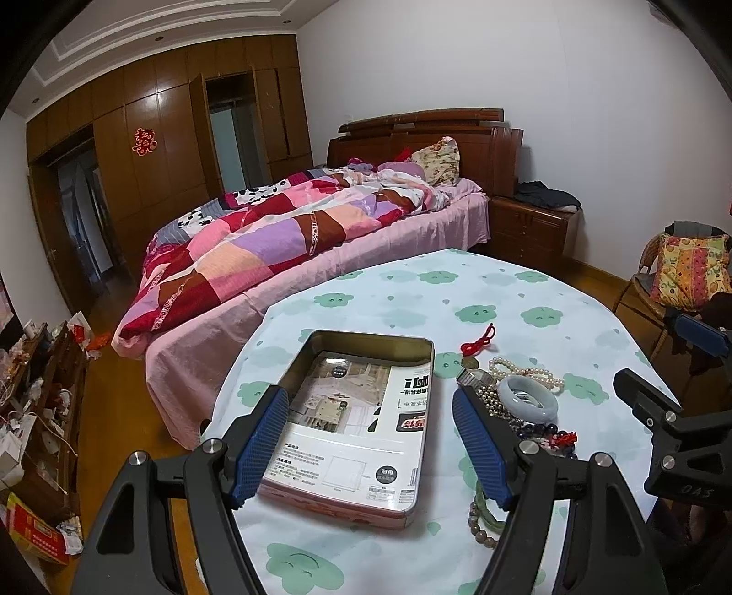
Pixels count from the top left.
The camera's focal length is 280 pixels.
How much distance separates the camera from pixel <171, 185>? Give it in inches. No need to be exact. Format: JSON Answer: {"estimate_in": 90}
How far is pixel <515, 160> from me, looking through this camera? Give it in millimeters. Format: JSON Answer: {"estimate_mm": 1400}
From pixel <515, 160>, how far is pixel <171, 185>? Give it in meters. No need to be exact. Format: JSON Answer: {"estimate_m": 3.23}
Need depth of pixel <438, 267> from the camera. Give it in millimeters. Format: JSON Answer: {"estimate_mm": 524}
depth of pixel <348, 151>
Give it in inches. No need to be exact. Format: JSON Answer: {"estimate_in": 96}
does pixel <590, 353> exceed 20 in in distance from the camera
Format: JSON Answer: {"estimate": false}
